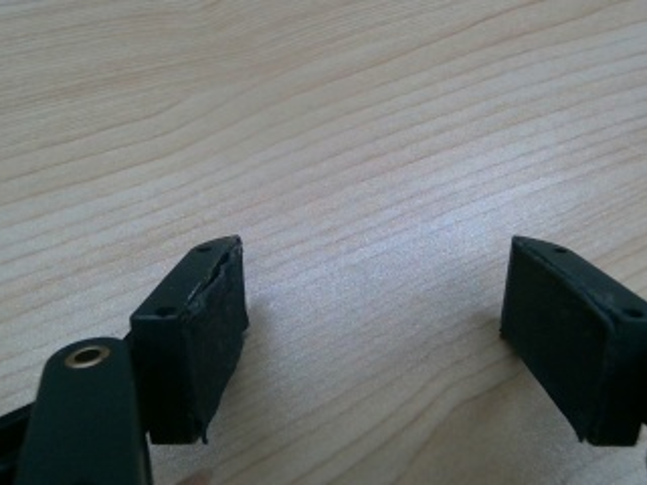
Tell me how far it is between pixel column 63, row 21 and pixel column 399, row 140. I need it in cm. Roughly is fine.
That's roughly 14 cm.
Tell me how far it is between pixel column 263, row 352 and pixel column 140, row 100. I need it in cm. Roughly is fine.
That's roughly 10 cm.
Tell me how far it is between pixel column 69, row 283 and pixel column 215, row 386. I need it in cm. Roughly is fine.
That's roughly 6 cm.
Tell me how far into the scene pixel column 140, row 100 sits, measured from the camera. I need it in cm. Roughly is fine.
About 14 cm.
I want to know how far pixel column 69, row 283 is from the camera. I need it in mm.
Close to 112 mm.
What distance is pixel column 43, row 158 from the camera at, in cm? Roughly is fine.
Roughly 13 cm.
